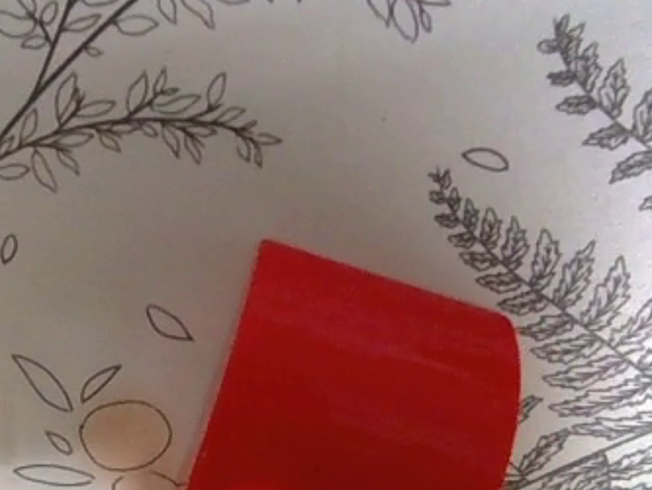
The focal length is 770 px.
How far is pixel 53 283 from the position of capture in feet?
0.306

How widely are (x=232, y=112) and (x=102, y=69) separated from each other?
16 mm

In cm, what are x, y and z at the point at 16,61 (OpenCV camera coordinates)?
(-3.6, -2.1, 8.4)

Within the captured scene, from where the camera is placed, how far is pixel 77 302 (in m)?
0.094

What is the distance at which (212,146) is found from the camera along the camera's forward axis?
8.8 centimetres

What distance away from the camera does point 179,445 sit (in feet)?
0.332

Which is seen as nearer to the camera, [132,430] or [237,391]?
[237,391]

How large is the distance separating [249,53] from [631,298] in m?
0.053

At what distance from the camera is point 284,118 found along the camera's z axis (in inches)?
3.45

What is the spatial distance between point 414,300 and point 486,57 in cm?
2.8

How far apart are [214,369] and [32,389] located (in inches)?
0.99

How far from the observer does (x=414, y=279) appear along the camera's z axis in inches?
3.71

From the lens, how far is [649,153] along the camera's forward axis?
9.0 cm

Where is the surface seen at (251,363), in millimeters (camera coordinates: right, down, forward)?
(-8, 12, 78)

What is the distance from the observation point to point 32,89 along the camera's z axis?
0.085m

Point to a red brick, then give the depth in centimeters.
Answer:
(365, 418), 7.9 centimeters
